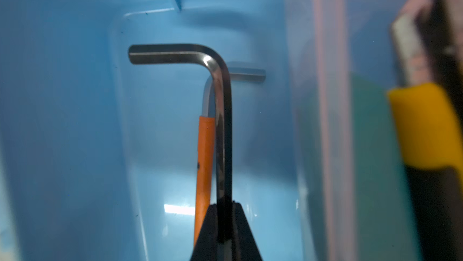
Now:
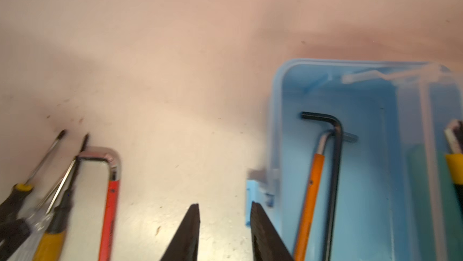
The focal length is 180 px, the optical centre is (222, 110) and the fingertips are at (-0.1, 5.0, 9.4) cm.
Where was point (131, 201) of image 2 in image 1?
out of view
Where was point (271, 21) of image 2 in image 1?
out of view
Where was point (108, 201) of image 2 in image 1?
out of view
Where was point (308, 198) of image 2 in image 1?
[198, 188]
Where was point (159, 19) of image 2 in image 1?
out of view
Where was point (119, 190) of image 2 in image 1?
out of view
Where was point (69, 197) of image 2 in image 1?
out of view
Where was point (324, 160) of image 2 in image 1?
[213, 126]
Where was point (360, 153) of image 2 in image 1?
[272, 103]
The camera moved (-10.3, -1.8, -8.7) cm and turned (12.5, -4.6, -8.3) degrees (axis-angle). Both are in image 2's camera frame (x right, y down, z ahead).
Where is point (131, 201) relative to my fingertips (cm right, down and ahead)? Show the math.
In image 1: out of view, so can't triangulate
Estimated depth ≈ 22.0 cm
Right of the camera ≈ -11.2 cm
Down from the camera ≈ 10.3 cm
From the fingertips = (right, down, depth) − fingertips = (-11.2, 10.3, 22.0) − (-0.1, 5.0, 9.4) = (-11.1, 5.3, 12.6) cm
If I closed now, would that point be between the fingertips? no
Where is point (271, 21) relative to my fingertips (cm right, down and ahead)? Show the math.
In image 1: out of view, so can't triangulate
Estimated depth ≈ 24.2 cm
Right of the camera ≈ 6.6 cm
Down from the camera ≈ -11.3 cm
From the fingertips = (right, down, depth) − fingertips = (6.6, -11.3, 24.2) − (-0.1, 5.0, 9.4) = (6.7, -16.3, 14.8) cm
If I closed now, would that point be between the fingertips? no
